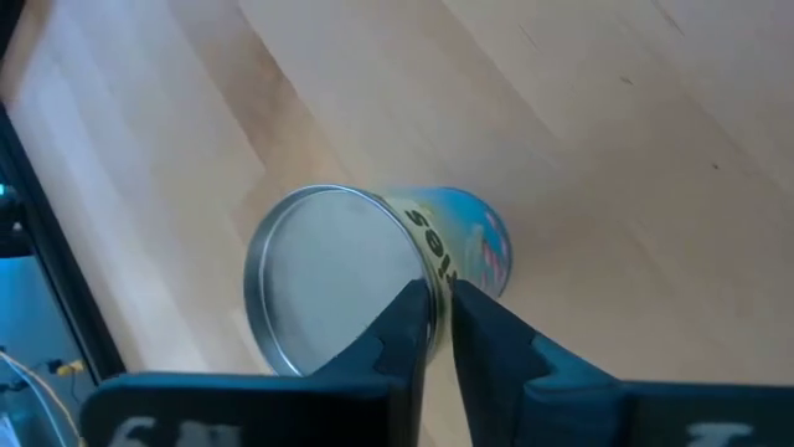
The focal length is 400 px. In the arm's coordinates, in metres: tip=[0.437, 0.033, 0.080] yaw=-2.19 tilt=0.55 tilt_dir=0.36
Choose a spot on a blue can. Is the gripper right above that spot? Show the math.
Blue can: at (371, 279)
Spot straight below the gripper: (490, 269)
Offset right in the image ≈ -0.016 m
Offset up in the image ≈ 0.005 m (as if seen from straight overhead; perspective puts the point's pixel below the landing spot)
Image right, in the arm's axes = (cos(yaw), sin(yaw)) = (cos(-2.19), sin(-2.19)) = (-0.580, -0.814)
Image up, in the arm's axes = (-sin(yaw), cos(yaw)) = (0.814, -0.580)
Move = offset right × image right + offset up × image up = -0.016 × (-0.580, -0.814) + 0.005 × (0.814, -0.580) = (0.013, 0.010) m
New position = tip + move = (0.437, 0.033) + (0.013, 0.010) = (0.450, 0.043) m
Distance to move = √(0.013² + 0.010²) = 0.016 m
Lined up (within 0.02 m)? 0.016 < 0.02, so yes
